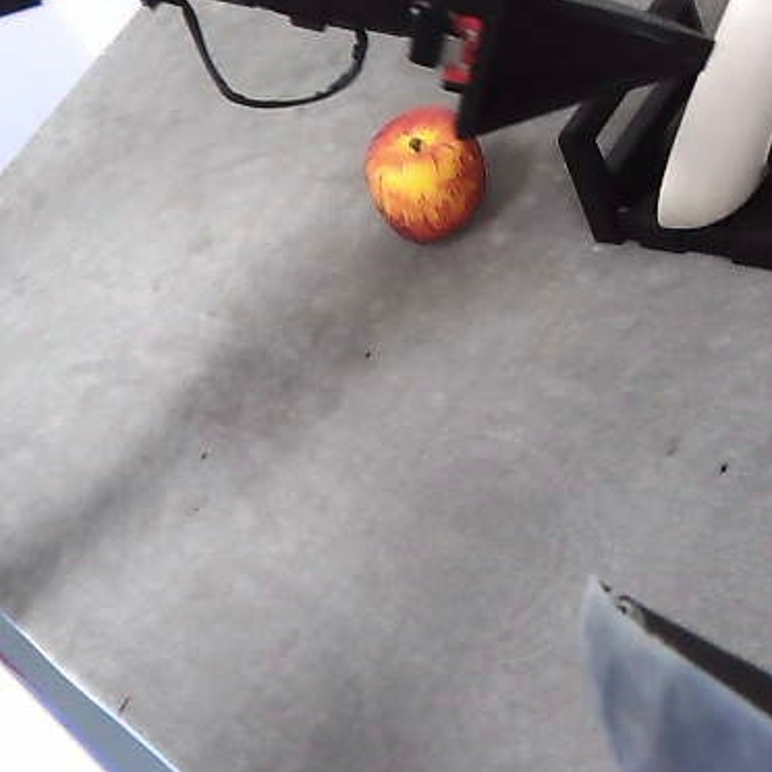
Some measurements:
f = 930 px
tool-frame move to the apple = 84 millimeters right, 9 millimeters up and 437 millimeters forward
